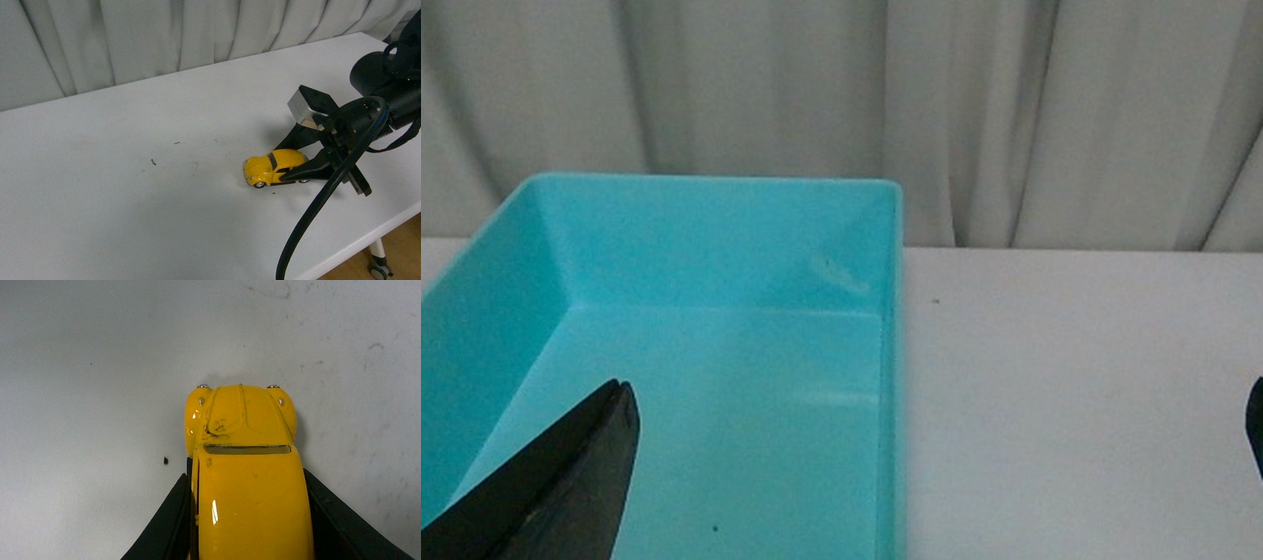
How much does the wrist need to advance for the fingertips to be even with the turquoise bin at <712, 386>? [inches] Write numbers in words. Ten inches
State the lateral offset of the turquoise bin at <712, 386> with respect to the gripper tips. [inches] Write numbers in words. Left: four inches
